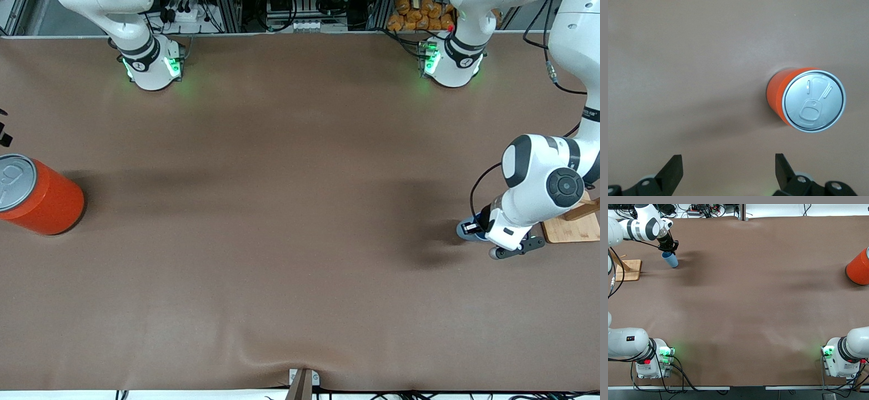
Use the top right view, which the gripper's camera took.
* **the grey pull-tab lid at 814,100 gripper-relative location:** Right 0.21 meters, up 0.03 meters and forward 0.25 meters
